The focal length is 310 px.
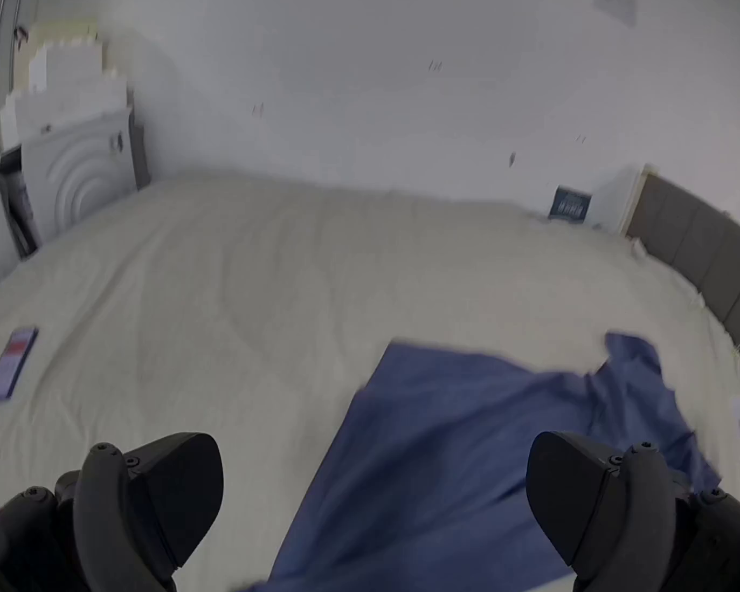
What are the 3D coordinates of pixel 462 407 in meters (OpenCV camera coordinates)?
(0.114, 0.139, 0.355)

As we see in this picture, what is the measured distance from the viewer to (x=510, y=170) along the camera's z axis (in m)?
1.023

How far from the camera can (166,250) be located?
57.4 centimetres

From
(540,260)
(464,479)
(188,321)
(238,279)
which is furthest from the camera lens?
(540,260)

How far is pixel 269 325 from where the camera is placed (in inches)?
17.36

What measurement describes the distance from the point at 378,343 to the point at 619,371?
0.401 m

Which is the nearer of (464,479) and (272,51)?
(464,479)

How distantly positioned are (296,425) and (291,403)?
31mm

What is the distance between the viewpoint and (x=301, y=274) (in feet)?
1.808

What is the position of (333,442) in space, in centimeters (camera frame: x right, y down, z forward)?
(-4.0, 16.0, 30.8)

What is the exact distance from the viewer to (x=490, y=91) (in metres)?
0.865

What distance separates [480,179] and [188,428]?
1160 millimetres

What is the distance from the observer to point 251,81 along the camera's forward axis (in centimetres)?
91.6

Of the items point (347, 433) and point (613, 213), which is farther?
point (613, 213)

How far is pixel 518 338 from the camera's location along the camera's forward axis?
0.462 metres

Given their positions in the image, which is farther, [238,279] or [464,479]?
[238,279]

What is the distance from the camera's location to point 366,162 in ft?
3.531

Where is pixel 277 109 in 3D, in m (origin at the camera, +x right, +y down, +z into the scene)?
(-0.351, -0.702, 0.980)

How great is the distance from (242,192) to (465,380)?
0.891 meters

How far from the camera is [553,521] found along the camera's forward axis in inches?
2.48

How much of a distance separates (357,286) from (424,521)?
38.3 centimetres

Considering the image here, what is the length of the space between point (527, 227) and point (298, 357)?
827mm

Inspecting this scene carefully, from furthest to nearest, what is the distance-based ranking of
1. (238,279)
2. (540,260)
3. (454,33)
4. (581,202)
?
1. (581,202)
2. (454,33)
3. (540,260)
4. (238,279)
